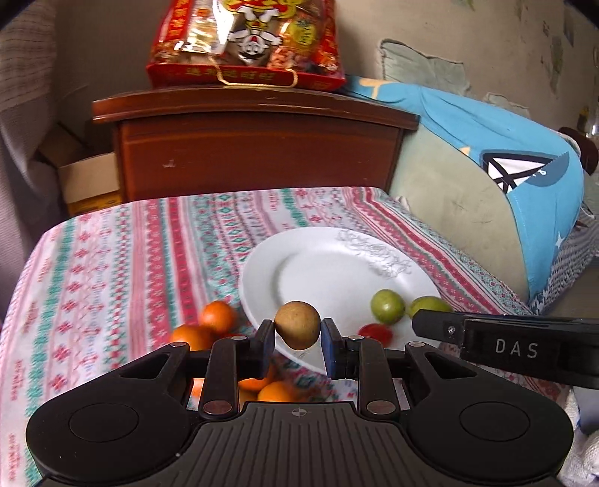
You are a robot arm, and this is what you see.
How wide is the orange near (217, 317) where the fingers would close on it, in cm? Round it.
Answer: I'd estimate 3 centimeters.
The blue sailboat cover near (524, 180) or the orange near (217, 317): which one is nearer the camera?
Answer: The closer one is the orange.
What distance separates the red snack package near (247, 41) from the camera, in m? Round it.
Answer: Approximately 0.40 meters.
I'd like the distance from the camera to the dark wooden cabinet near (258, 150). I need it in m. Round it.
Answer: The depth is 0.36 meters.
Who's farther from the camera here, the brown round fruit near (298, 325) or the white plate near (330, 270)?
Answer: The white plate, it's more distant.
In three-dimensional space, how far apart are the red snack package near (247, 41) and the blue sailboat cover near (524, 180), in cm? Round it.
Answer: I get 51 centimeters.
